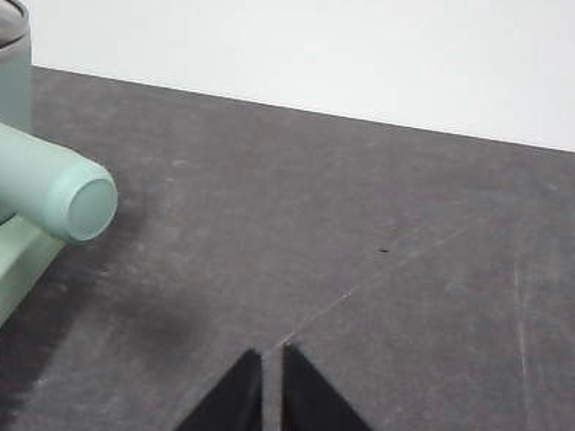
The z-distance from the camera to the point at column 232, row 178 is 54 cm.
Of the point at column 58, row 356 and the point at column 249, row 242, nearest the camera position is the point at column 58, row 356.
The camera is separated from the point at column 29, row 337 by 33 cm.
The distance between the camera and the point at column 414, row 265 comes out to 46 cm.
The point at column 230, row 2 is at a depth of 69 cm.
